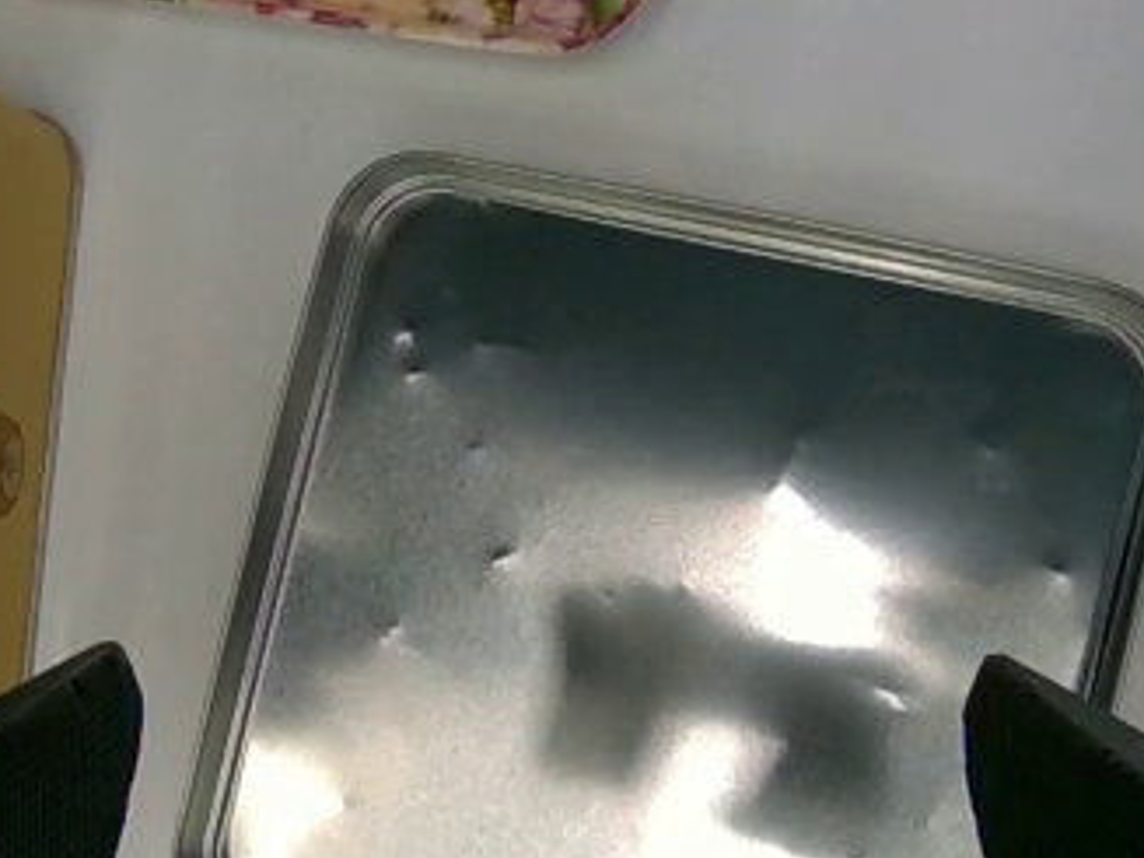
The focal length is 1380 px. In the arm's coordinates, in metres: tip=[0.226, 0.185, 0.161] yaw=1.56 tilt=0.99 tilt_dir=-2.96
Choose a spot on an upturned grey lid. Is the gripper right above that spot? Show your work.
Upturned grey lid: pixel (690, 653)
Where the gripper would land: (745, 674)
Offset right in the picture ≈ -0.012 m
Offset up in the picture ≈ 0.004 m
Picture right, in the arm's axes = (cos(yaw), sin(yaw)) = (cos(1.56), sin(1.56)) = (0.011, 1.000)
Picture up, in the arm's axes = (-sin(yaw), cos(yaw)) = (-1.000, 0.011)
Move = offset right × picture right + offset up × picture up = -0.012 × (0.011, 1.000) + 0.004 × (-1.000, 0.011) = (-0.004, -0.012) m
New position = tip + move = (0.226, 0.185) + (-0.004, -0.012) = (0.222, 0.173) m
Distance to move = √((-0.004)² + (-0.012)²) = 0.013 m
Lined up (within 0.02 m)? 0.013 < 0.02, so yes
